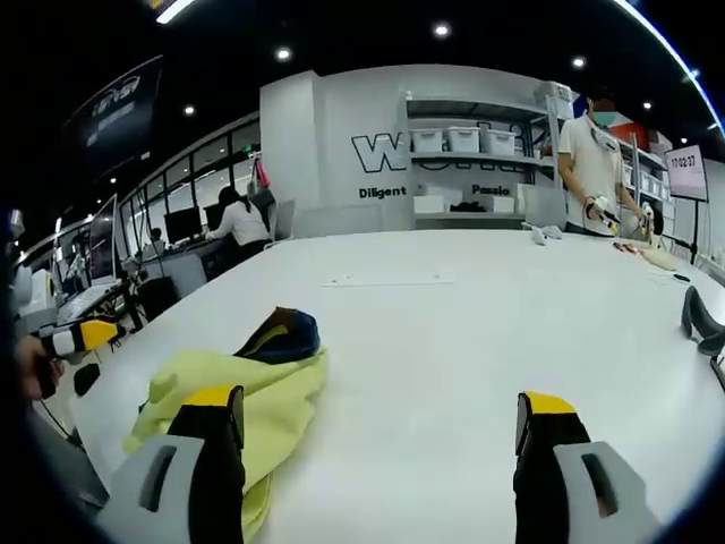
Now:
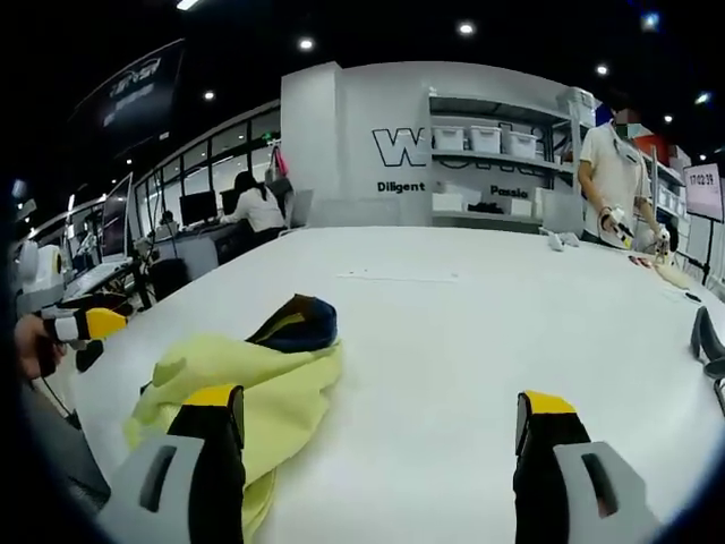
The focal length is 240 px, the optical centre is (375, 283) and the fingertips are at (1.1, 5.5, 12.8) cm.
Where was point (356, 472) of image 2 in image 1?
[344, 475]
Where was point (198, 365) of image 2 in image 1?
[190, 381]
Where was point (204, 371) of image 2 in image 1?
[196, 385]
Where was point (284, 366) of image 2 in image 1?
[271, 377]
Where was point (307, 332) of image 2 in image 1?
[291, 343]
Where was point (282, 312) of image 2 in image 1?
[266, 325]
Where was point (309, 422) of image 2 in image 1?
[296, 428]
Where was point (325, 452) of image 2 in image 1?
[313, 459]
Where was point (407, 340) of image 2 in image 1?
[389, 344]
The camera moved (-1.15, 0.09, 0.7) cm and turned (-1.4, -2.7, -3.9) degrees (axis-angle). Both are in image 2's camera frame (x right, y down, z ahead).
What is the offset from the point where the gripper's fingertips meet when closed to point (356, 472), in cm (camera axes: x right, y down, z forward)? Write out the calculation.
Match in image 1: (344, 475)
Lens distortion: too large to triangulate
Depth by eye ≈ 14.4 cm
Right of the camera ≈ -1.5 cm
Down from the camera ≈ 14.7 cm
Offset = (right, down, depth) − fingertips = (-1.5, 14.7, 14.4) − (1.1, 5.5, 12.8) = (-2.6, 9.2, 1.6) cm
Between the fingers? no
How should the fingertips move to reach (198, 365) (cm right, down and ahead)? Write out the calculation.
Match in image 1: (190, 381)
Lens distortion: too large to triangulate
Depth by eye ≈ 17.0 cm
Right of the camera ≈ -16.6 cm
Down from the camera ≈ 7.7 cm
Offset = (right, down, depth) − fingertips = (-16.6, 7.7, 17.0) − (1.1, 5.5, 12.8) = (-17.7, 2.2, 4.2) cm
Between the fingers? no
